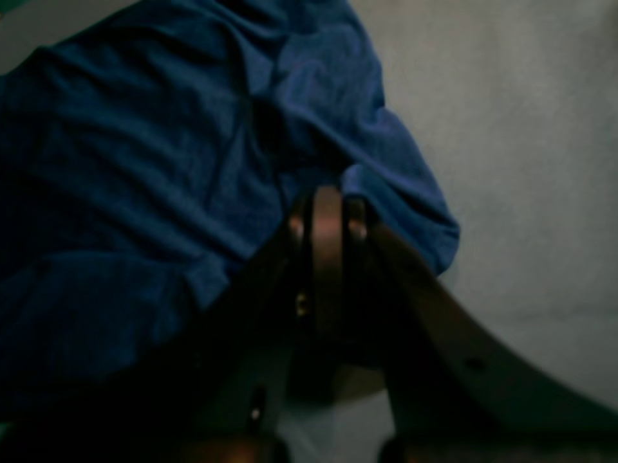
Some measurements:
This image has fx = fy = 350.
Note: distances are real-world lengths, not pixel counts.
distance from the spot at pixel (104, 361) to the spot at pixel (179, 153) is roughly 16 cm
For the spot at pixel (24, 403) versus the spot at pixel (418, 175), the deeper object is the spot at pixel (24, 403).
The vector from the spot at pixel (168, 285) to the spot at pixel (24, 403) has a length of 12 cm.
In this image, the depth of the spot at pixel (154, 286) is roughly 25 cm.
Along the camera's viewing axis, the spot at pixel (179, 153) is 28 cm out.
A string stretched from the spot at pixel (191, 200) to the spot at pixel (154, 286) would measure 7 cm.
The distance from the camera to the spot at pixel (191, 200) is 27 cm.
Relative to the camera, the spot at pixel (168, 285) sits at a depth of 25 cm.
